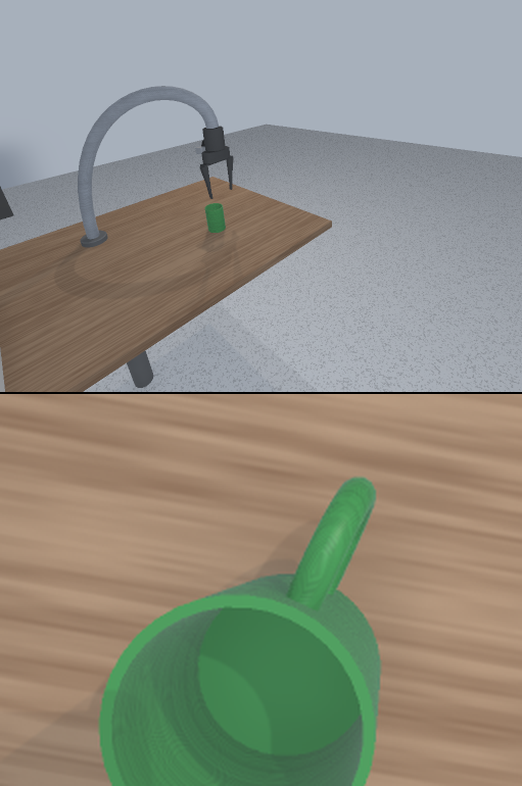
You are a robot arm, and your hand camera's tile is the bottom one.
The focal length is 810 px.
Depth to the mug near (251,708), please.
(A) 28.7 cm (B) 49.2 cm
A
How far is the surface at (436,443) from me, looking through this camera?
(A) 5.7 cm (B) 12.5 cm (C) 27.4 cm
C
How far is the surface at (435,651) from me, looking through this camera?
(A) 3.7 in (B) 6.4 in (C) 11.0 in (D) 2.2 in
C
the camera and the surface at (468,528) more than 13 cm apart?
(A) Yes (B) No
A
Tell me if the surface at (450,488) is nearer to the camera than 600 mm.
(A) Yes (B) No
A
